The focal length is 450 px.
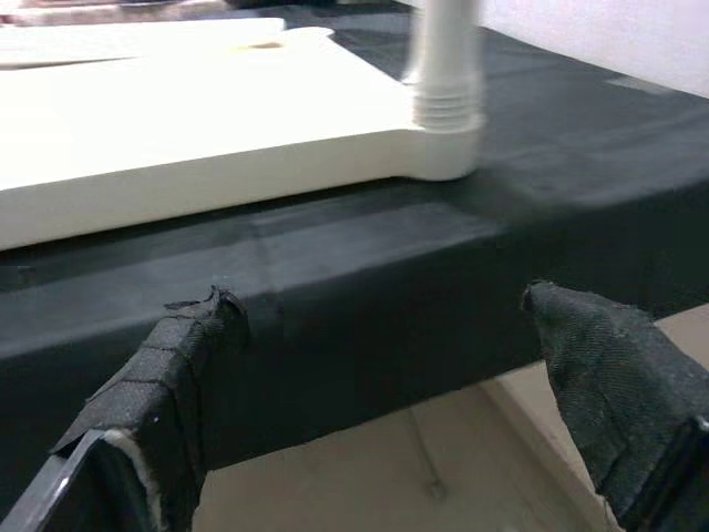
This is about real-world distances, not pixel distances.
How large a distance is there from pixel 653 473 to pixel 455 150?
22.1 centimetres

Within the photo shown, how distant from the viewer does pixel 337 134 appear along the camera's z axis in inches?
9.94

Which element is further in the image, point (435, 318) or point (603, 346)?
point (435, 318)

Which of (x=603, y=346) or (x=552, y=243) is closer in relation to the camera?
(x=603, y=346)

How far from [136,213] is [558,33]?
0.556 m

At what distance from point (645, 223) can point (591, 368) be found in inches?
8.40

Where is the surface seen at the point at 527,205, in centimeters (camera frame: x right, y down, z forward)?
(9.6, -3.2, 24.9)

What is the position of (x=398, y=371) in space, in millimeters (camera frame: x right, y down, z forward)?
(21, 54, 221)

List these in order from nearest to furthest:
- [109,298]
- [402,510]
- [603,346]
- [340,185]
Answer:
1. [603,346]
2. [109,298]
3. [340,185]
4. [402,510]

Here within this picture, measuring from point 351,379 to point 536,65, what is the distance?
17.89 inches

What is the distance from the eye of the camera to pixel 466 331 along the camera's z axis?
227 millimetres

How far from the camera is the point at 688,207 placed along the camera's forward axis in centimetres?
25.8

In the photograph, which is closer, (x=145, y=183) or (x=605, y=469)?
(x=605, y=469)

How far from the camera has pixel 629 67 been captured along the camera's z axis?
18.93 inches

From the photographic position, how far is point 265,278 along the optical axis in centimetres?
20.3

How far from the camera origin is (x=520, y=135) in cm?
33.3

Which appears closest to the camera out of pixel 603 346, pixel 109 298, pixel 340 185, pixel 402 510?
pixel 603 346

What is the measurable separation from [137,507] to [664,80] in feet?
1.853

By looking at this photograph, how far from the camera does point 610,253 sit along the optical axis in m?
0.246

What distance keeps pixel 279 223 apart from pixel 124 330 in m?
0.092

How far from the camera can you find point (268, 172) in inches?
9.64

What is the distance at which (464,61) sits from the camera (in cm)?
23.9

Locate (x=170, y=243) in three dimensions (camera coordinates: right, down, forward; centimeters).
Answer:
(-9.4, -1.0, 22.6)
